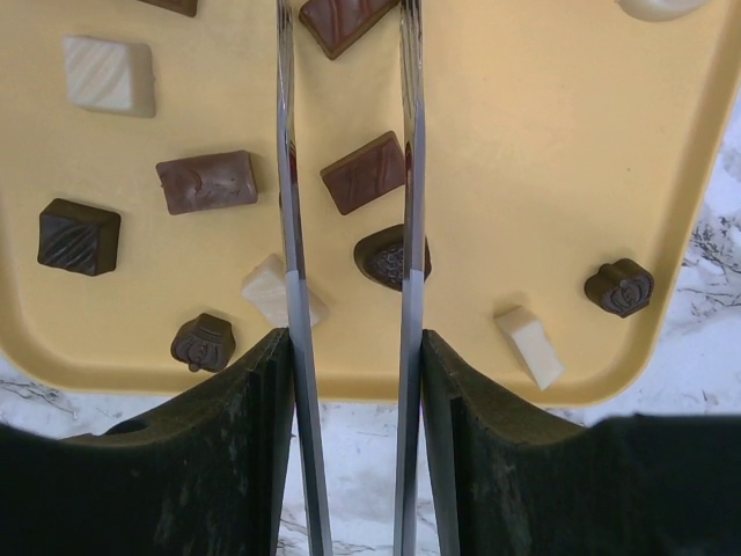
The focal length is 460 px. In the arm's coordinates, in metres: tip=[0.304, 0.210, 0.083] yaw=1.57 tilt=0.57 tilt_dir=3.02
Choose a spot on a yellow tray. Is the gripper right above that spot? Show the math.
Yellow tray: pixel (577, 115)
Where the gripper would land: (351, 281)
Gap right in the image ≈ 0.099 m
Gap up in the image ≈ 0.072 m
Image right, in the arm's axes = (cos(yaw), sin(yaw)) = (cos(1.57), sin(1.57)) = (0.001, 1.000)
Image up, in the arm's axes = (-sin(yaw), cos(yaw)) = (-1.000, 0.001)
Move = gap right × image right + gap up × image up = 0.099 × (0.001, 1.000) + 0.072 × (-1.000, 0.001) = (-0.072, 0.099) m
New position = tip + move = (0.304, 0.210) + (-0.072, 0.099) = (0.232, 0.309) m
Distance to move = √((-0.072)² + 0.099²) = 0.122 m
Lined up (within 0.02 m)? 0.122 ≥ 0.02, so no
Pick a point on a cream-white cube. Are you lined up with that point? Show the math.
Cream-white cube: pixel (109, 74)
Where the gripper would land: (351, 281)
Gap right in the image ≈ -0.085 m
Gap up in the image ≈ 0.087 m
Image right, in the arm's axes = (cos(yaw), sin(yaw)) = (cos(1.57), sin(1.57)) = (0.001, 1.000)
Image up, in the arm's axes = (-sin(yaw), cos(yaw)) = (-1.000, 0.001)
Move = gap right × image right + gap up × image up = -0.085 × (0.001, 1.000) + 0.087 × (-1.000, 0.001) = (-0.087, -0.085) m
New position = tip + move = (0.304, 0.210) + (-0.087, -0.085) = (0.217, 0.125) m
Distance to move = √((-0.087)² + (-0.085)²) = 0.122 m
Lined up (within 0.02 m)? 0.122 ≥ 0.02, so no
